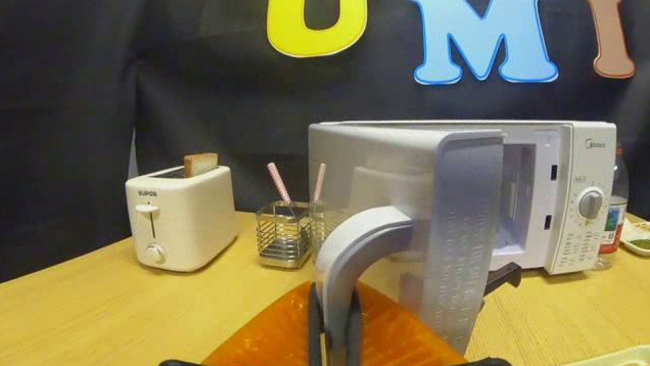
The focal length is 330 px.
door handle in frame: yep
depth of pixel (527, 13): 0.568 m
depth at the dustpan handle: no dustpan handle in view
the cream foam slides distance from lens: not in the image
